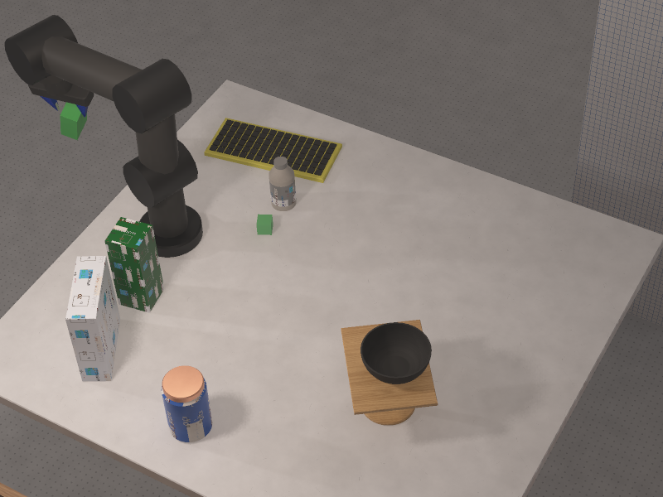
The distance from the camera to the bottle at column 282, row 185 is 3.0 meters.
Checking the spot at column 351, row 373 against the keyboard at column 271, row 145, the one with less depth is the spot at column 351, row 373.
The block at column 71, row 121 sits 3.1 meters from the camera.
Between the spot at column 231, row 156 and the box at column 93, row 318, the one more in the foreground is the box at column 93, row 318.
